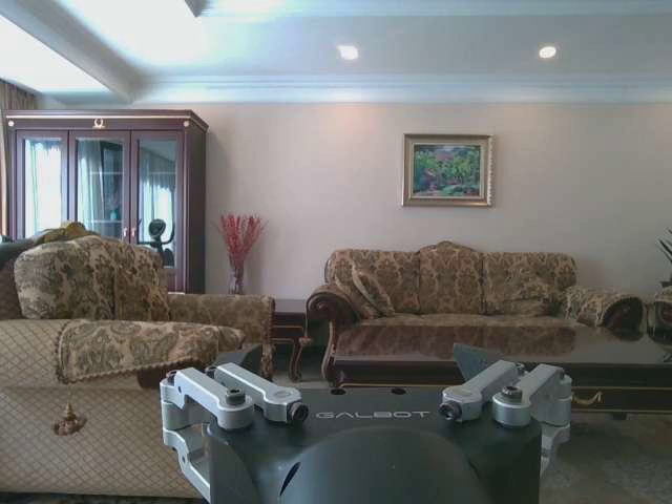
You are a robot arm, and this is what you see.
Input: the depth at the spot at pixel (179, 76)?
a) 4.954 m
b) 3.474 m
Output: b
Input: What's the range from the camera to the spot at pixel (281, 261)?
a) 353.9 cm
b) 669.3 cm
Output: a
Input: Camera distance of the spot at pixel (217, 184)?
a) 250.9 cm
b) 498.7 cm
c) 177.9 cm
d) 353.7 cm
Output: d
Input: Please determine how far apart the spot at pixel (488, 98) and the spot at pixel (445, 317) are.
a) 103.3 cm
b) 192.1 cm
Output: b
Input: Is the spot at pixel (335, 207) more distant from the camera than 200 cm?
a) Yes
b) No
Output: a
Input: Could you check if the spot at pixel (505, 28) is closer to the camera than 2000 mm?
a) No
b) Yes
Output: a
